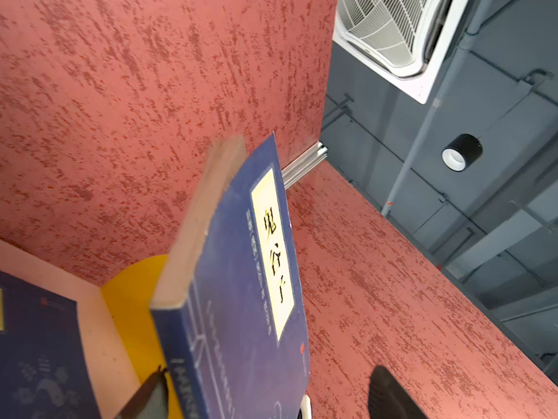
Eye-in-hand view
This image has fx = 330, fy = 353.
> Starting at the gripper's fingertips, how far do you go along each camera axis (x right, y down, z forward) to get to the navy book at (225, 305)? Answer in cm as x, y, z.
(-1.3, -2.0, 0.6)
